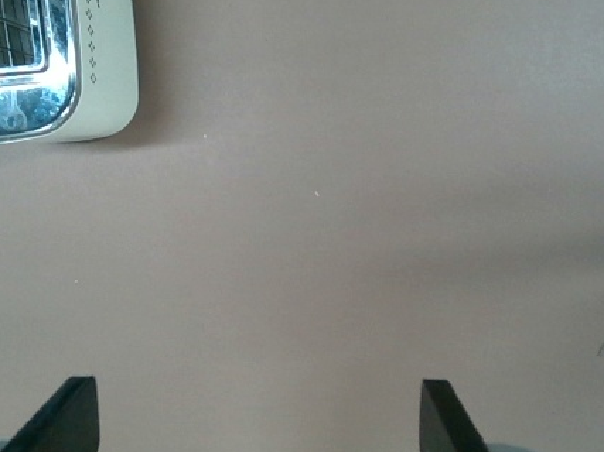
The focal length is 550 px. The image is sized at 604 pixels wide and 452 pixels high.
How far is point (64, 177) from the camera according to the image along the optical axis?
2.004 ft

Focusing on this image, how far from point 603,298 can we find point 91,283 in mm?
584

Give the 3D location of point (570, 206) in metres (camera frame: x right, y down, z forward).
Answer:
(0.298, -0.021, 0.609)

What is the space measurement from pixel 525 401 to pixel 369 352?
0.191 meters

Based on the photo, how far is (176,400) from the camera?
2.139 ft

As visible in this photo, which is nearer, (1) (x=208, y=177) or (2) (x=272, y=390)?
(1) (x=208, y=177)

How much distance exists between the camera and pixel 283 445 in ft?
2.163

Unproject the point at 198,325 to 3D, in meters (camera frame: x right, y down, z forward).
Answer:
(-0.119, 0.115, 0.637)

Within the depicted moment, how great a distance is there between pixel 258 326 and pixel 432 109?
313mm

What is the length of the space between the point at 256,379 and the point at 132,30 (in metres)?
0.412

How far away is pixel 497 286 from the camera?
0.625 meters

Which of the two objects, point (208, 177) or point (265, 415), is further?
point (265, 415)

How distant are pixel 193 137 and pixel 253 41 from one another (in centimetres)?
12.4

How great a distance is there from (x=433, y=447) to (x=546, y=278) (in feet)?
1.757

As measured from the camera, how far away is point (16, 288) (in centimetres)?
63.3

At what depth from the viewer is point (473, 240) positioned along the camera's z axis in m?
0.616

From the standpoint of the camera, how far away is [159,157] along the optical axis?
606 millimetres

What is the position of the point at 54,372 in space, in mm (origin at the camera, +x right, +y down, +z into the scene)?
(-293, 173, 648)

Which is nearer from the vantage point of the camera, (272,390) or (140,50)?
(140,50)

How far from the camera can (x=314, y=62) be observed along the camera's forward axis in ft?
1.925

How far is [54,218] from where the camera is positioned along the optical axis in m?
0.618
